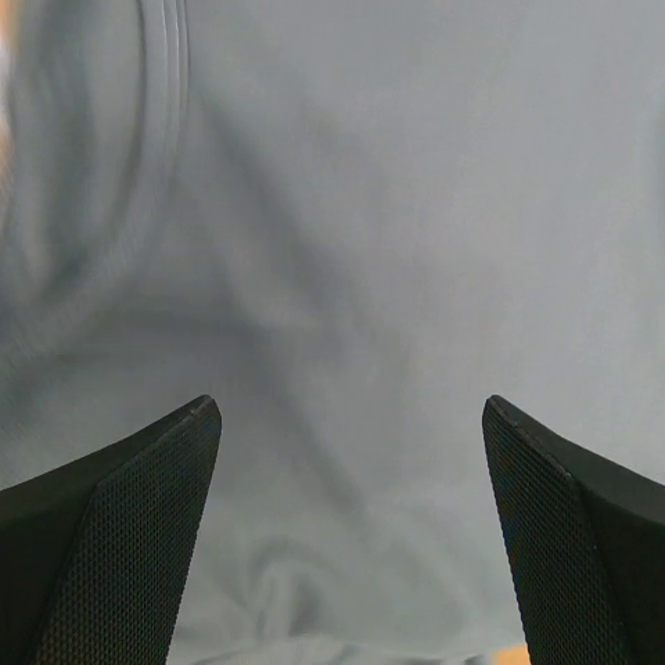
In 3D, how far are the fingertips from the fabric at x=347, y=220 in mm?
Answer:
71
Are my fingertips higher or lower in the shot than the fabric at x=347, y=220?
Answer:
lower
